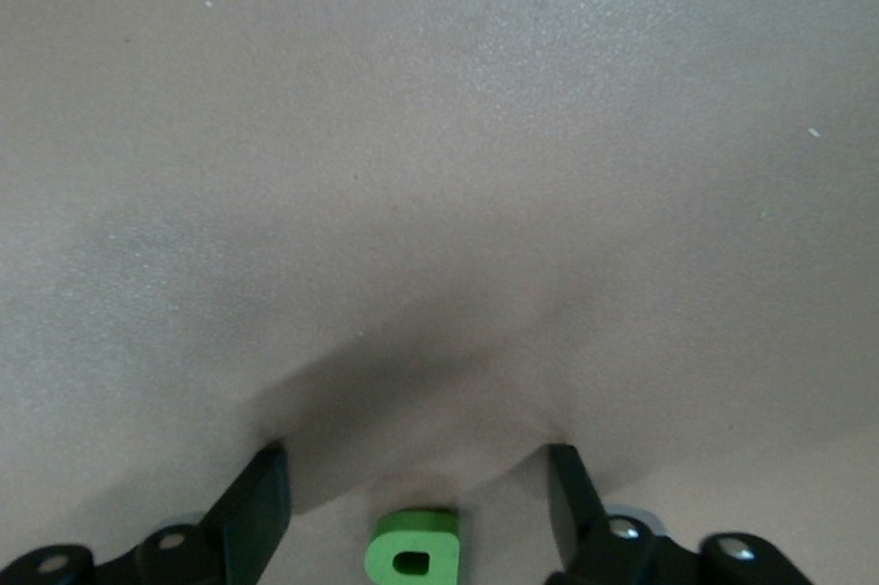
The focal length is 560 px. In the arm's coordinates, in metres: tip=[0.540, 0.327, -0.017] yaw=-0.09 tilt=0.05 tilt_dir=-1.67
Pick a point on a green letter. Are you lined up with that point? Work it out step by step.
Green letter: at (411, 559)
Where the gripper would land: (417, 465)
Error right in the picture: about -0.002 m
Error up in the picture: about -0.020 m
Picture right, in the arm's axes = (cos(yaw), sin(yaw)) = (cos(-0.09), sin(-0.09)) = (0.996, -0.090)
Picture up, in the arm's axes = (-sin(yaw), cos(yaw)) = (0.090, 0.996)
Move = error right * picture right + error up * picture up = -0.002 * (0.996, -0.090) + (-0.020) * (0.090, 0.996) = (-0.004, -0.020) m
New position = tip + move = (0.540, 0.327) + (-0.004, -0.020) = (0.536, 0.307) m
Length of the move = sqrt((-0.004)^2 + (-0.020)^2) = 0.02040 m
Lined up (within 0.02 m)? 0.02040 >= 0.02, so no
